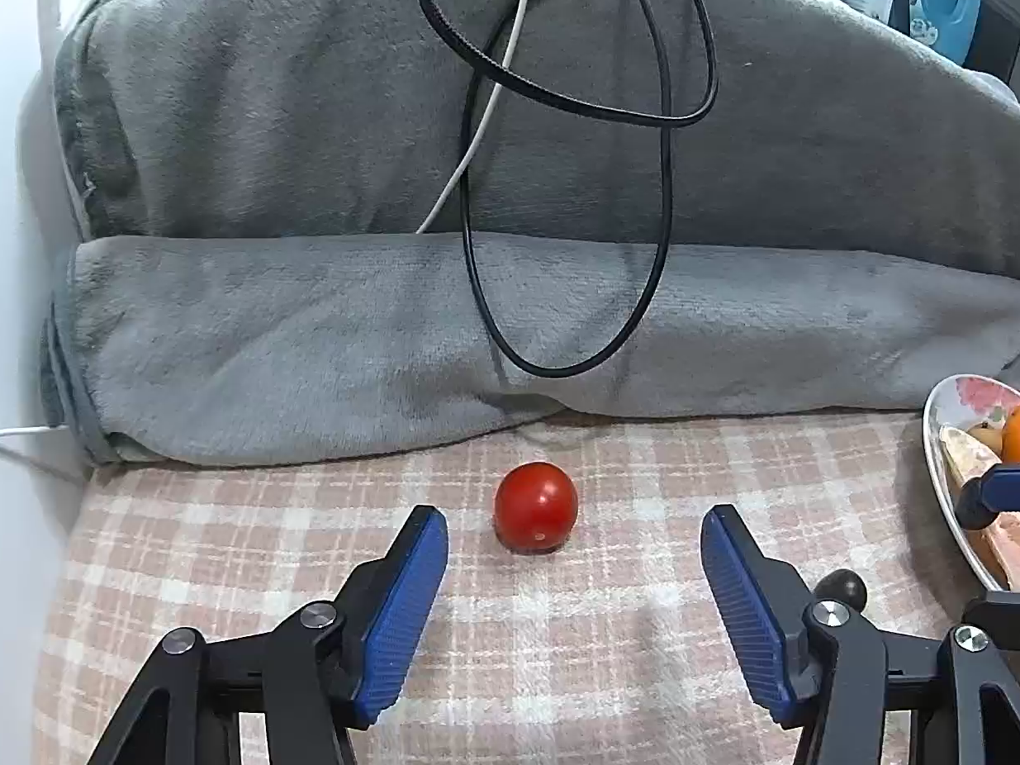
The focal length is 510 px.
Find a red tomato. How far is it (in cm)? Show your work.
Location: (536, 508)
Edge pixels: (535, 462), (535, 554)
Size in the image = 554 - 462 = 92 px
Real size: about 3.5 cm
Distance from the camera = focal length * real size / size in the image = 510 * 3.5 / 92 = 19.4 cm
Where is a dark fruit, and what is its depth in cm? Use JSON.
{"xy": [846, 588], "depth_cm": 16.5}
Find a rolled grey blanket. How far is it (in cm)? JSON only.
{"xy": [585, 330], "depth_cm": 20.5}
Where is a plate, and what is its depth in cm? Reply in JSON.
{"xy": [933, 420], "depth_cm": 21.9}
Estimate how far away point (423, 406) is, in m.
0.205
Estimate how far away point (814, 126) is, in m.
0.199
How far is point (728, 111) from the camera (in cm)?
19.3
